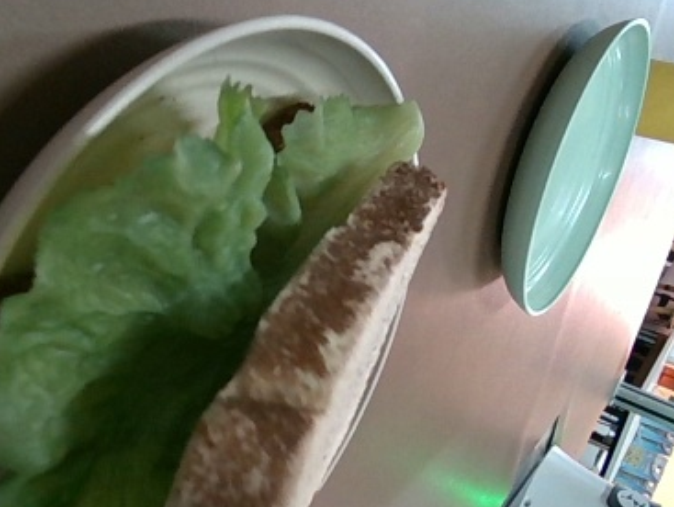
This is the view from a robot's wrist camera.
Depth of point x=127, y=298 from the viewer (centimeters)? 13.5 centimeters.
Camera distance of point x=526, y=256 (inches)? 16.8 inches.
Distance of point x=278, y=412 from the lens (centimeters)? 11.9 centimeters.
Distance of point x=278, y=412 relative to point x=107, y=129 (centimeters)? 8.2 centimeters.
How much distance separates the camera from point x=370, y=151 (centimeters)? 21.4 centimeters.
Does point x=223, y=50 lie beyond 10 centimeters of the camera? Yes.
